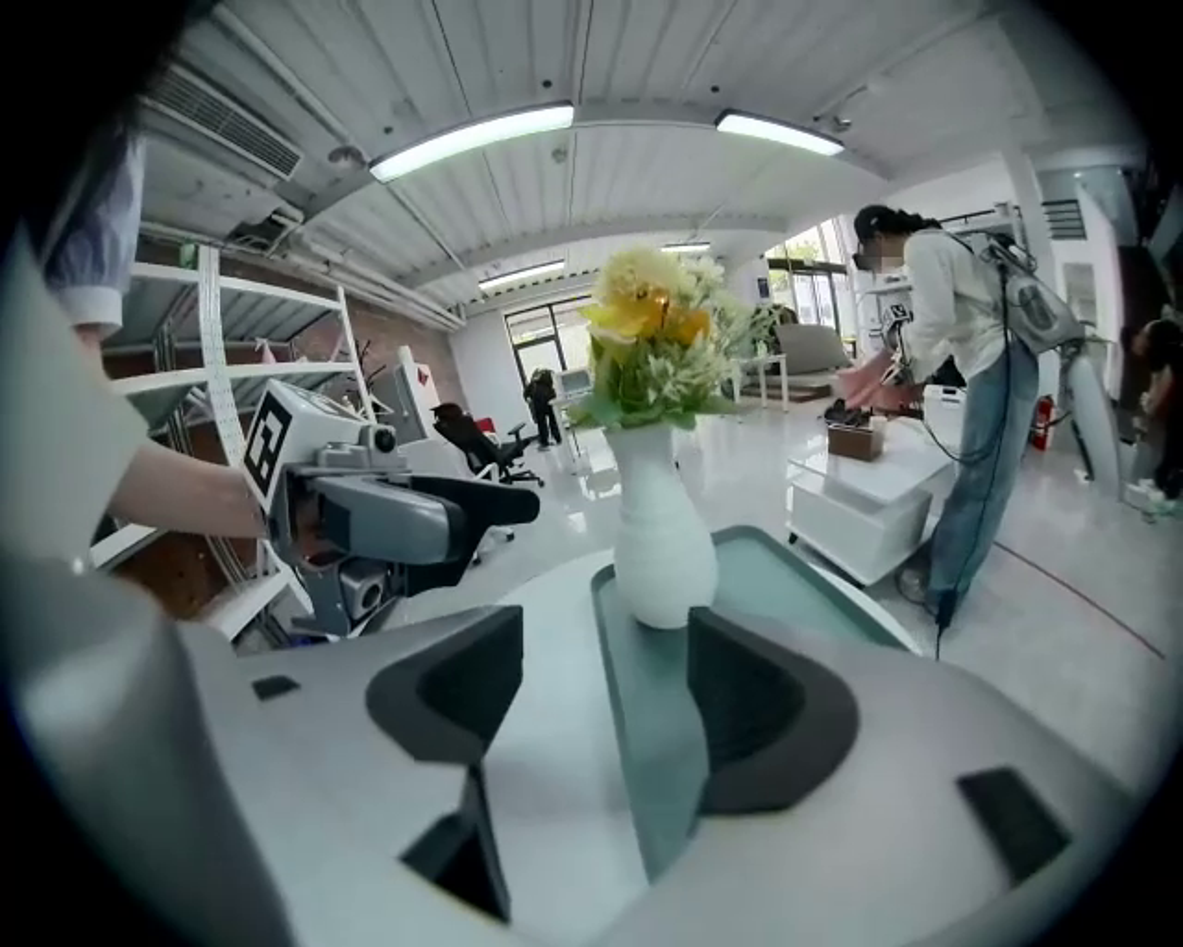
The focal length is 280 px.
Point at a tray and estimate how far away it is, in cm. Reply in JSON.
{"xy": [766, 579], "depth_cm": 28.0}
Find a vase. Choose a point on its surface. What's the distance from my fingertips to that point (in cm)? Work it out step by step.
Where the fingertips would meet: at (584, 601), depth: about 10.7 cm
Vase: at (668, 566), depth: about 22.6 cm
Ahead = object depth - fingertip depth = 22.6 - 10.7 = 11.9 cm
Right of the fingertips: about 6.3 cm
Down from the fingertips: about 2.9 cm
Total distance = sqrt(ahead^2 + right^2 + down^2) = sqrt(11.9^2 + 6.3^2 + 2.9^2) = 13.8 cm
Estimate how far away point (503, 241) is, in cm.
272.2
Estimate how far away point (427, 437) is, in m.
2.27
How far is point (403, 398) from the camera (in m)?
2.12
